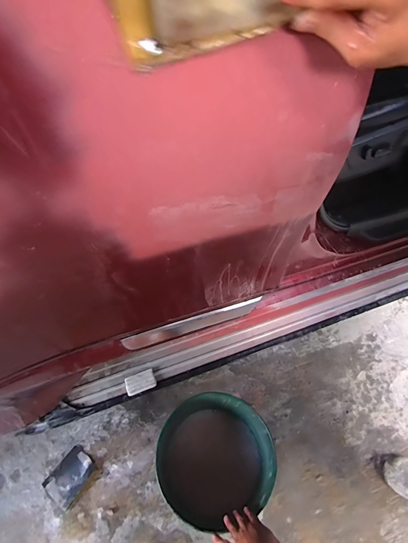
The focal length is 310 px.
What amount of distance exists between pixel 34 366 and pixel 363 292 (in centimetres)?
96.7

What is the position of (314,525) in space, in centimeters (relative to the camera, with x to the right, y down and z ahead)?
(34.2, 78.9, 96.3)

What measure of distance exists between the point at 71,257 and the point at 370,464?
1212 millimetres

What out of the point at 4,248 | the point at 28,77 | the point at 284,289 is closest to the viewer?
the point at 28,77

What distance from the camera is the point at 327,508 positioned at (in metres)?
0.989

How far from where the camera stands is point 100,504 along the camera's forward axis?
0.970 m

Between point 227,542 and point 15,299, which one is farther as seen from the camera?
point 227,542

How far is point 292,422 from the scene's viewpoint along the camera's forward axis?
1.123 meters

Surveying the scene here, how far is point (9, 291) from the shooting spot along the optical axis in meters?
0.367

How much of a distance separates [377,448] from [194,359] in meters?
0.766

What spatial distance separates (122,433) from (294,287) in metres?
0.785

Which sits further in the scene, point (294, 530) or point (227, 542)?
point (294, 530)

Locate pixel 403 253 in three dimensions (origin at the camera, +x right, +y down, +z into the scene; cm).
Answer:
(61.2, -5.5, 95.6)

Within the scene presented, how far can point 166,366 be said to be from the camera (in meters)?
0.868

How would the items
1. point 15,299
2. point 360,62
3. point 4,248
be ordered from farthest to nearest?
point 15,299
point 4,248
point 360,62

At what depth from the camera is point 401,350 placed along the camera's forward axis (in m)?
1.302

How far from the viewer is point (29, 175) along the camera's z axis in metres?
0.276

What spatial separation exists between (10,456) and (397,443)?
135.0 centimetres

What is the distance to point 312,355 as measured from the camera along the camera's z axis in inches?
50.00

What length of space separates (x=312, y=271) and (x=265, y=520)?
794 millimetres

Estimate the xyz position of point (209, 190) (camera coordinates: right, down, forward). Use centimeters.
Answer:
(0.7, -10.3, 39.3)

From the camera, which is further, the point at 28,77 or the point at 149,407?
the point at 149,407

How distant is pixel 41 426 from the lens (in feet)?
2.515
